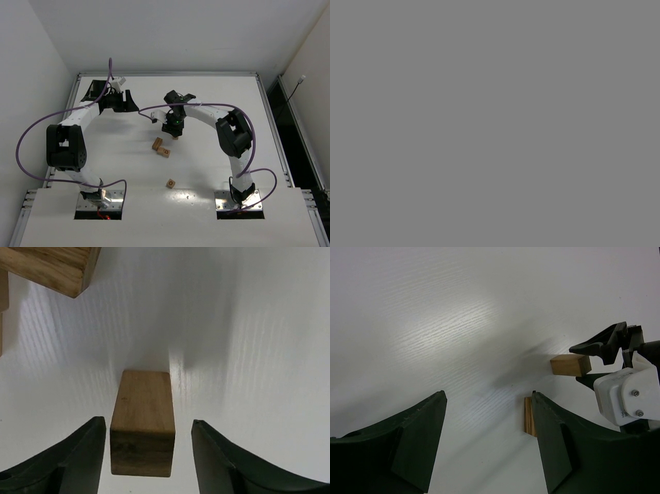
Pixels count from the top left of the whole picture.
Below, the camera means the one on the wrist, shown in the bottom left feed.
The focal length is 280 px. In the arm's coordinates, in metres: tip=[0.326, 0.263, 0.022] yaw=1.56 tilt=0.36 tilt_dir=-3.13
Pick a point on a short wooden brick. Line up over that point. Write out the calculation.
Short wooden brick: pixel (143, 418)
Spot straight below the gripper: (146, 426)
Gap right in the image ≈ -0.001 m
Gap up in the image ≈ 0.013 m
Image right, in the arm's axes = (cos(yaw), sin(yaw)) = (cos(1.56), sin(1.56)) = (0.011, 1.000)
Image up, in the arm's axes = (-sin(yaw), cos(yaw)) = (-1.000, 0.011)
Move = gap right · image right + gap up · image up = -0.001 · (0.011, 1.000) + 0.013 · (-1.000, 0.011) = (-0.013, -0.001) m
New position = tip + move = (0.326, 0.263) + (-0.013, -0.001) = (0.313, 0.262) m
Length of the move = √((-0.013)² + (-0.001)²) = 0.013 m
Lined up before moving (within 0.02 m)? 0.013 < 0.02, so yes
